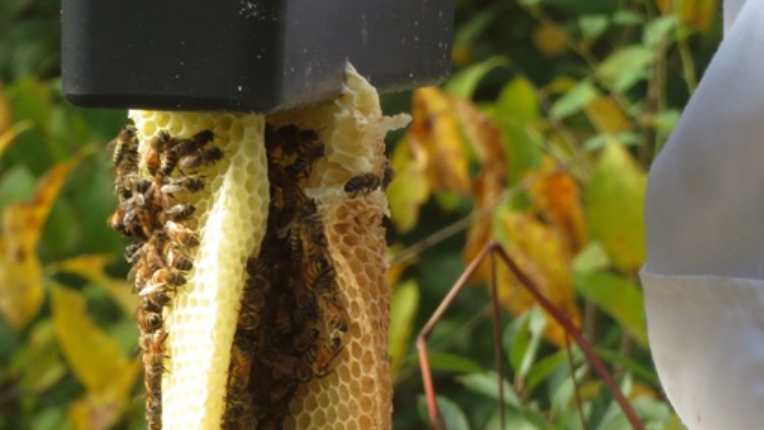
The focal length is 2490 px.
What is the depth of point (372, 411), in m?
0.520
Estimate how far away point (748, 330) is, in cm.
52.1
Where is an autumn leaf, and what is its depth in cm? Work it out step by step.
Pixel: (20, 250)
Opposite edges: (2, 316), (65, 160)
Size in the image = √((65 − 2)² + (316 − 160)²) = 168 px
True size ≈ 6.3 cm
Depth = focal length × true size ÷ size in the image = 2490 × 6.3 ÷ 168 = 93.4 cm
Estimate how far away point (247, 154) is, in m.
0.509
